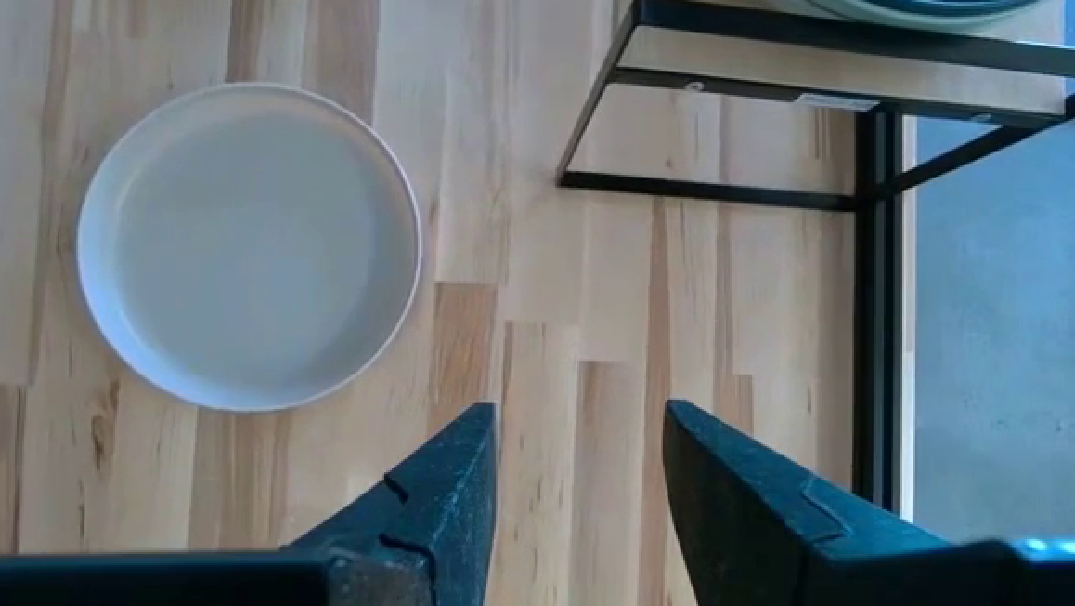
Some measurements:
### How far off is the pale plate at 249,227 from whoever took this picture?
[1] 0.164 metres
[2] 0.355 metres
2

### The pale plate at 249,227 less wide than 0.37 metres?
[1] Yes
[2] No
1

